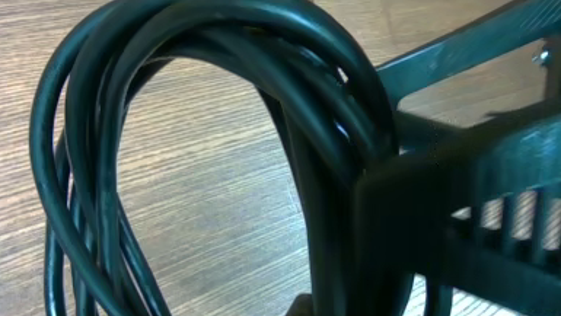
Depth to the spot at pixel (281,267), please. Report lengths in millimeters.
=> 336
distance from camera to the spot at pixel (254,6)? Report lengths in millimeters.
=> 91
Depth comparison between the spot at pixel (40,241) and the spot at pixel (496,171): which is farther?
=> spot at pixel (40,241)
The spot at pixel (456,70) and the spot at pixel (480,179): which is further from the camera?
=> spot at pixel (456,70)
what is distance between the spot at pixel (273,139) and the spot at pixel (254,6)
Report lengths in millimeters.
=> 257
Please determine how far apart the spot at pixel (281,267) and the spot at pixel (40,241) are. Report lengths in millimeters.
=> 149
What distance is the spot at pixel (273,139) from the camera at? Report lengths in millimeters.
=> 348
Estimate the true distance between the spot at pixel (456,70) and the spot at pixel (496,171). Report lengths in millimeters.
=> 57
